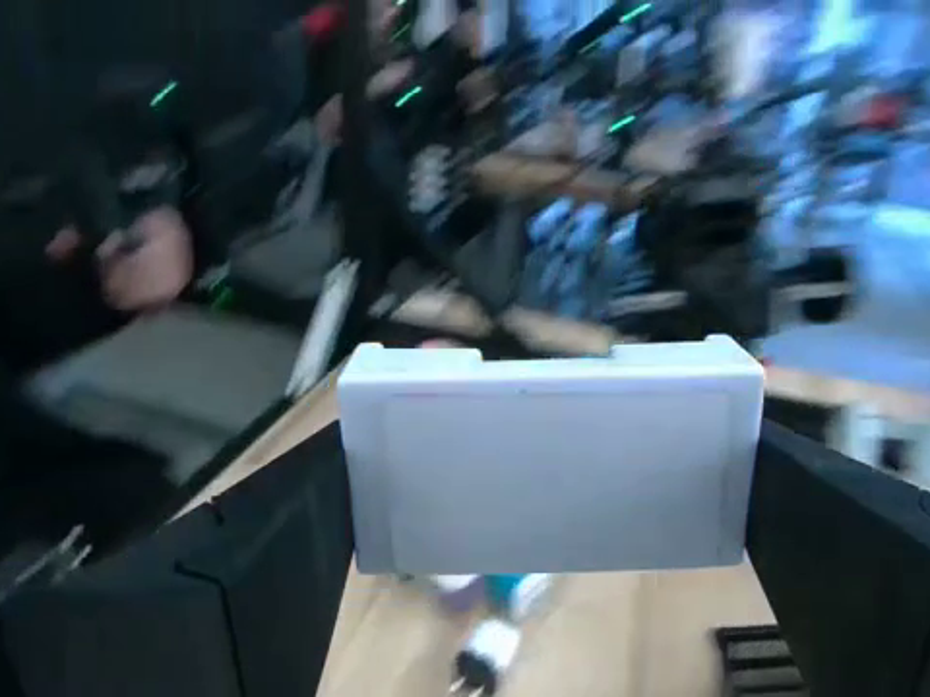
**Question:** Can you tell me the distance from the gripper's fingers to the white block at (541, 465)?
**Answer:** 0.012 meters

